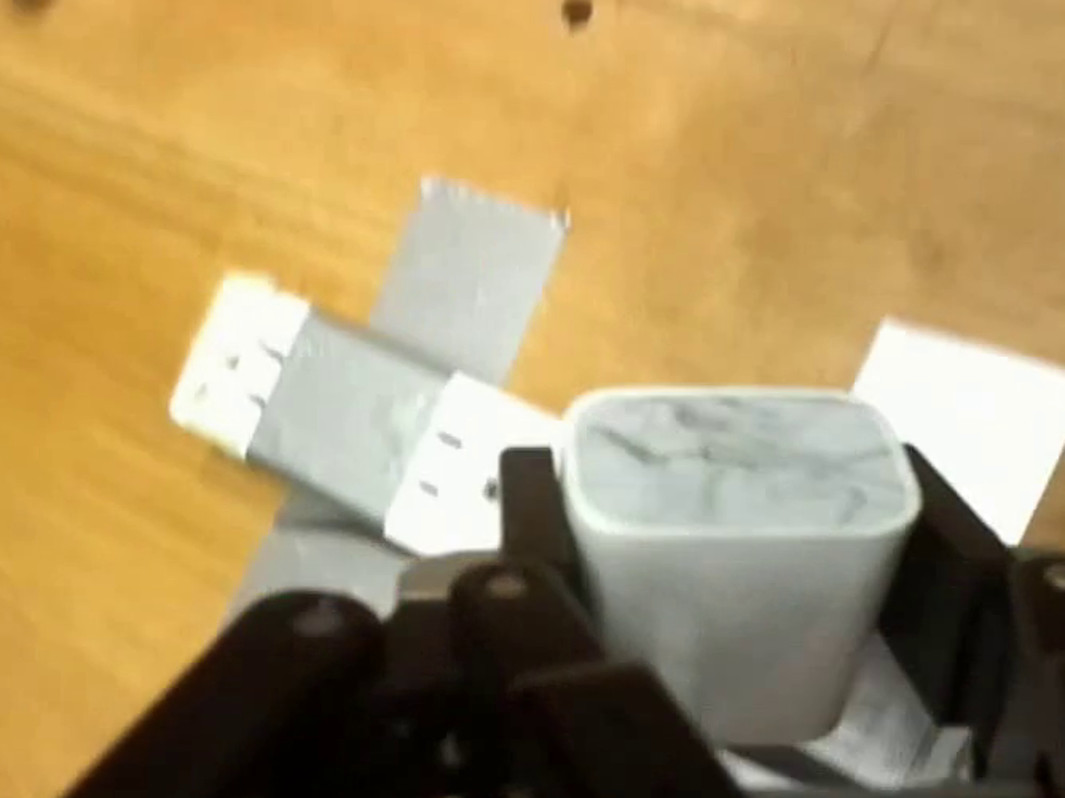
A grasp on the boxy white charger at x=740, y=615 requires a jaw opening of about 3.8 cm.
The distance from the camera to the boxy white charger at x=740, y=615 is 14.7 cm.
